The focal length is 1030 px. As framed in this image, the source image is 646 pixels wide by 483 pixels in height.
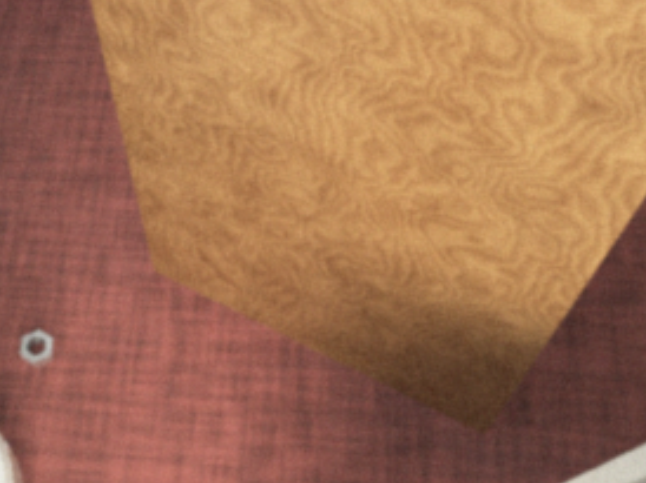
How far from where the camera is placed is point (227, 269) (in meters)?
0.63

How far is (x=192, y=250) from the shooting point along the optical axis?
629 mm

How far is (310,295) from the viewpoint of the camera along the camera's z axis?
0.60 meters

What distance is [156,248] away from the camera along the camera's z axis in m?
0.65

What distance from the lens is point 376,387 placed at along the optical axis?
2.171 ft
